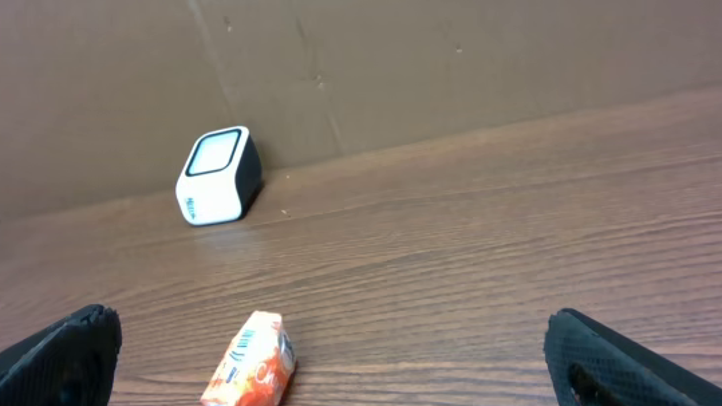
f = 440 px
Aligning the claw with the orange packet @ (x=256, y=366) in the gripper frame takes 55 mm left and 162 mm down.
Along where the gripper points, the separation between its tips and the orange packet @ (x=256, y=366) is 131 mm.
